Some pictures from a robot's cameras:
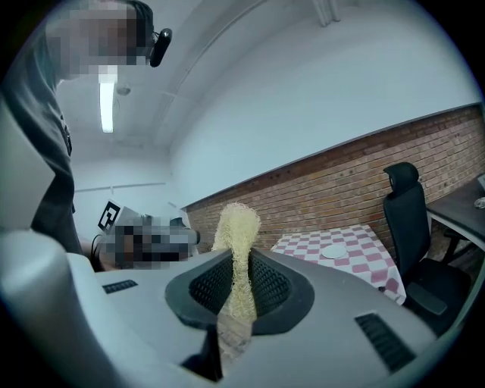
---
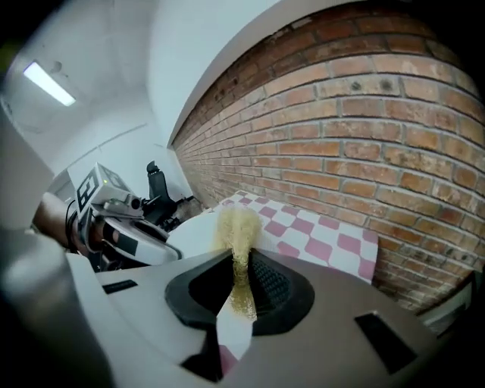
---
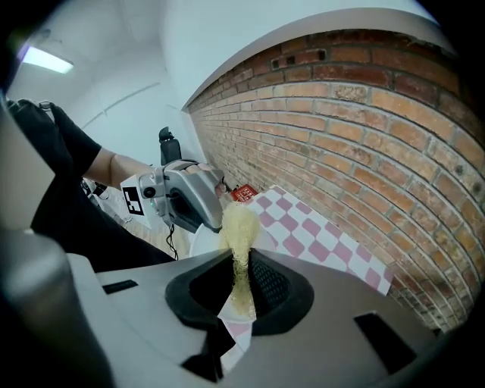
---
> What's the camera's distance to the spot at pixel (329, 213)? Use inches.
17.4
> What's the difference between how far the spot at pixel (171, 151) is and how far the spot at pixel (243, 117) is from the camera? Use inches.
28.8
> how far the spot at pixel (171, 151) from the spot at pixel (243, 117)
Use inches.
48.1
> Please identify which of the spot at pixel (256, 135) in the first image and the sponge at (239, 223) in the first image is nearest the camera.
sponge at (239, 223) in the first image
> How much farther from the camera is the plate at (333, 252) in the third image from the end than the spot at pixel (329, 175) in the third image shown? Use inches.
6.5
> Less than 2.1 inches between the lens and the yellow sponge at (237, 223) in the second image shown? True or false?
False
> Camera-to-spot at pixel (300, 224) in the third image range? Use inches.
19.0
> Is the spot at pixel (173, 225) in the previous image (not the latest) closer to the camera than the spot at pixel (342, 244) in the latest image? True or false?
False
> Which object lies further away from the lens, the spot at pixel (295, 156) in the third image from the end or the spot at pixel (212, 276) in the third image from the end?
spot at pixel (295, 156) in the third image from the end
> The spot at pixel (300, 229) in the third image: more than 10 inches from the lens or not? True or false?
True
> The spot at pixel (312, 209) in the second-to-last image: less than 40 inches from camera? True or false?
True
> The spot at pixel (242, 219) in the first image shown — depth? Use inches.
4.0
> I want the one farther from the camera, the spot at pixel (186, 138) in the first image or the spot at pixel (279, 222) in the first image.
spot at pixel (186, 138) in the first image
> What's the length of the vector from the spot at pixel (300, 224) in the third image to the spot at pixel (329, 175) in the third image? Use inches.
9.8
